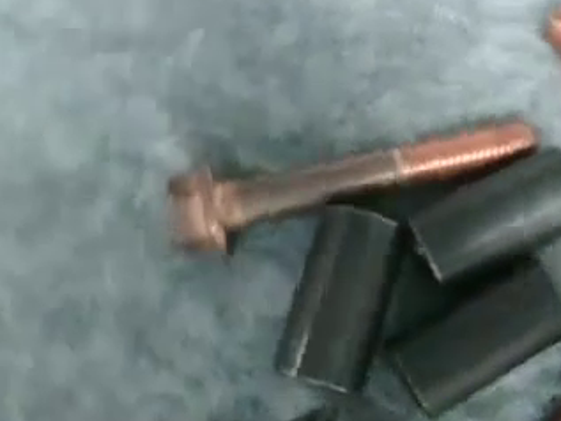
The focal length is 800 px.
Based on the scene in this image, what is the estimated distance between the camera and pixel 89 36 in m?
0.180

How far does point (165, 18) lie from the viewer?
0.589 ft

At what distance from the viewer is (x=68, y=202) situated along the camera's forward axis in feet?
0.566

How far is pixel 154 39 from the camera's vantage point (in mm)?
179

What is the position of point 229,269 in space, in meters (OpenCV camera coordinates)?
(-0.010, 0.012, 0.165)

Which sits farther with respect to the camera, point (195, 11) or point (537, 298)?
point (195, 11)

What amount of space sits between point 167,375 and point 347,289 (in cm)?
4.1

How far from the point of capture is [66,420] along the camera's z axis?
16.2 cm

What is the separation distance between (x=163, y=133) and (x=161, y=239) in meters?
0.022

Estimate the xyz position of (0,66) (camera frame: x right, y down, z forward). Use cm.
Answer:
(-5.7, -2.9, 18.1)

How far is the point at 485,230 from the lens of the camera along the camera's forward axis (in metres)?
0.147

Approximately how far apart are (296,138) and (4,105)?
0.199ft

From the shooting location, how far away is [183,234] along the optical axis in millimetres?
156

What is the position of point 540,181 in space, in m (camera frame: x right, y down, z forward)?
(0.049, -0.006, 0.147)

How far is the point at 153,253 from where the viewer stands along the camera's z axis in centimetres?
16.8

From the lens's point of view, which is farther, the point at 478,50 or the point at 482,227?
the point at 478,50

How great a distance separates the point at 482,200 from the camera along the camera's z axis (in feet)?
0.487

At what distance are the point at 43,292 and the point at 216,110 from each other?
51 millimetres

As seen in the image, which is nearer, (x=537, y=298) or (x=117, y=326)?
(x=537, y=298)

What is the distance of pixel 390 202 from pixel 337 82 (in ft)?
0.094

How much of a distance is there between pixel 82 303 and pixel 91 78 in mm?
47
